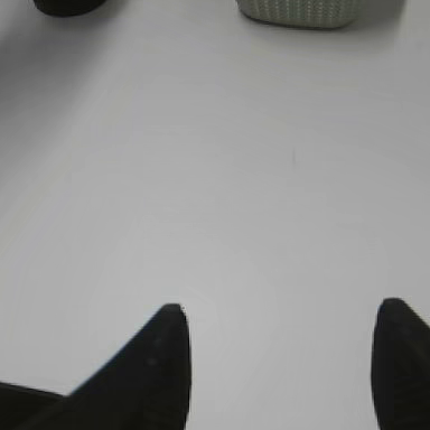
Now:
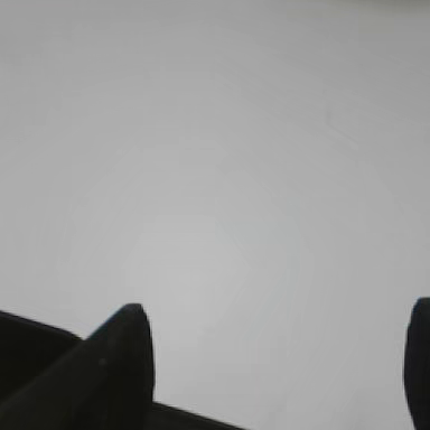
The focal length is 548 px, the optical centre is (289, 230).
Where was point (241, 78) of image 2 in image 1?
[206, 133]
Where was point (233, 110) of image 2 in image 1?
[201, 164]
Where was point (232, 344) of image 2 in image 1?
[216, 390]
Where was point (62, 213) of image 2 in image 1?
[43, 279]
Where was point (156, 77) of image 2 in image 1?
[125, 140]
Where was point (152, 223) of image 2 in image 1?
[131, 280]
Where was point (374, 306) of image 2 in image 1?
[350, 338]
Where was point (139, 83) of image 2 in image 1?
[110, 147]
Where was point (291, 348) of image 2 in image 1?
[274, 388]
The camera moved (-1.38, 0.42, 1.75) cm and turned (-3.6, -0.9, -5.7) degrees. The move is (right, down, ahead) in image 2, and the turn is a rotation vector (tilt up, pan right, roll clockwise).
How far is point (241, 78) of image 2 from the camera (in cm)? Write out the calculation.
Same point in image 1: (206, 133)
Lens distortion: small
With the camera's turn undone = (206, 133) rotated by (3.6, 0.9, 5.7) degrees = (226, 90)
Shift in x = 226 - 241 = -15 px
Pixels from centre = 226 - 289 = -63 px
Depth = (focal length * move right - pixels from centre * move ahead) / shift = (548 * (-1.38) - (-63) * 1.75) / (-15) = (-756.24 - (-110.25)) / (-15) = -645.99 / (-15) = 43.1 cm
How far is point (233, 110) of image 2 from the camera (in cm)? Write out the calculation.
Same point in image 1: (201, 164)
Lens distortion: small
With the camera's turn undone = (201, 164) rotated by (3.6, 0.9, 5.7) degrees = (218, 121)
Shift in x = 218 - 233 = -15 px
Pixels from centre = 218 - 289 = -71 px
Depth = (focal length * move right - pixels from centre * move ahead) / shift = (548 * (-1.38) - (-71) * 1.75) / (-15) = (-756.24 - (-124.25)) / (-15) = -631.99 / (-15) = 42.1 cm
